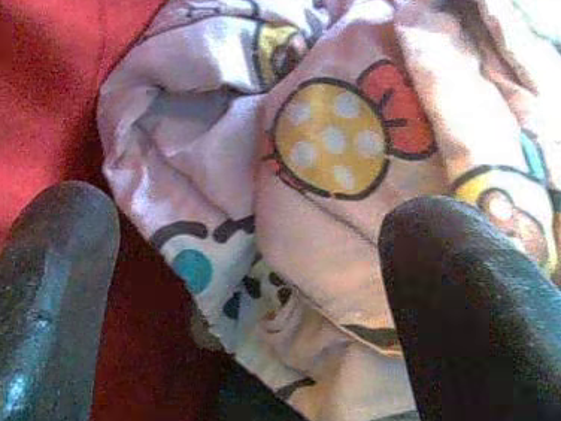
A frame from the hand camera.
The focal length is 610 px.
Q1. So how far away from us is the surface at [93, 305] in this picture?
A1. 0.083m.

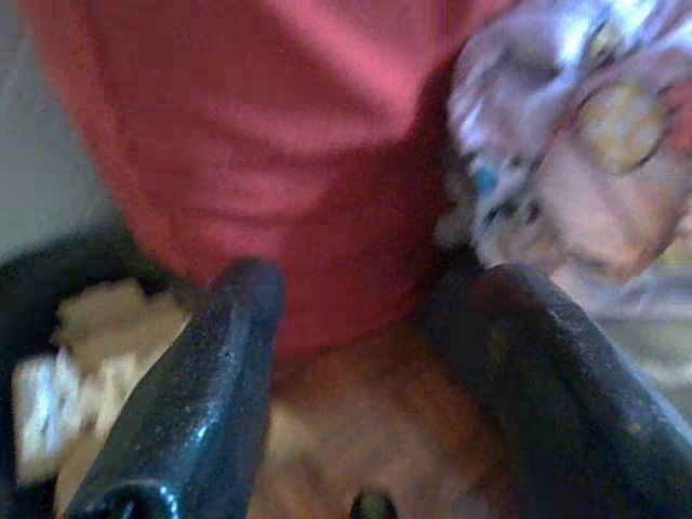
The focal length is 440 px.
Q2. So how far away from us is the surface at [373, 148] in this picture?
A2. 0.377m.

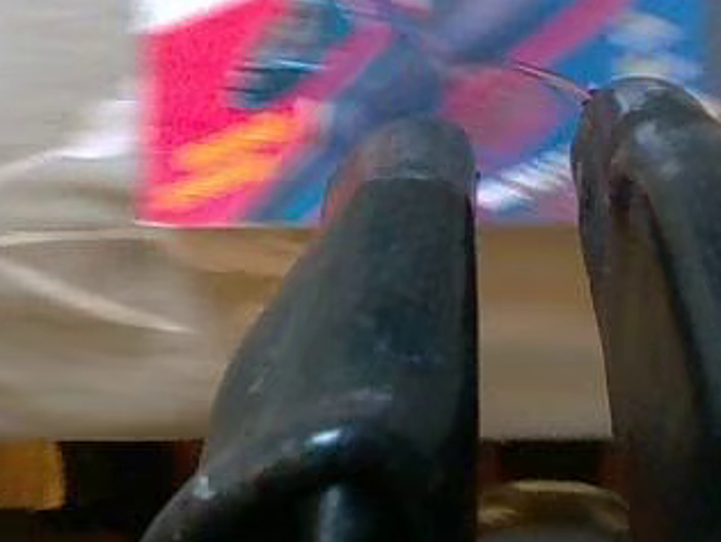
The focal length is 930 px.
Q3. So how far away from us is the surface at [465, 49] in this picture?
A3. 0.219m.

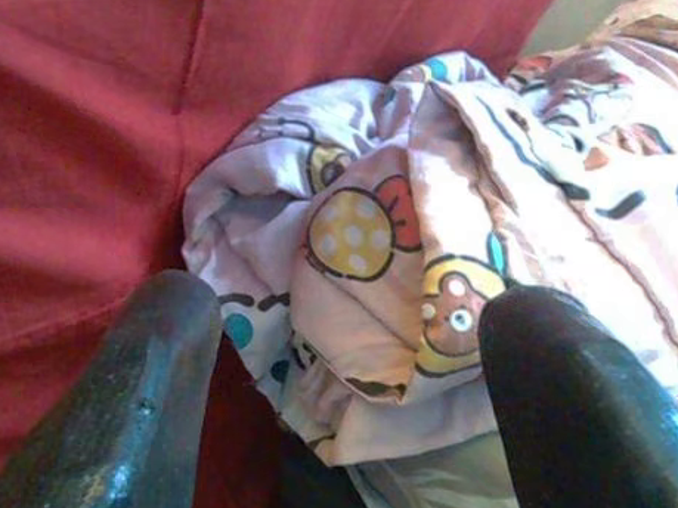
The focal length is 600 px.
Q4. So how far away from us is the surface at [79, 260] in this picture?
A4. 0.365m.

